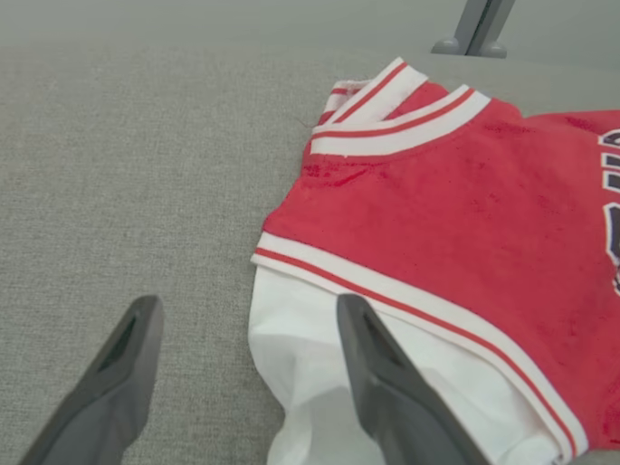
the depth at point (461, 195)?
Roughly 223mm

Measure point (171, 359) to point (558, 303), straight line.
Roughly 167mm

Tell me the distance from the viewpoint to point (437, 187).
Roughly 225mm

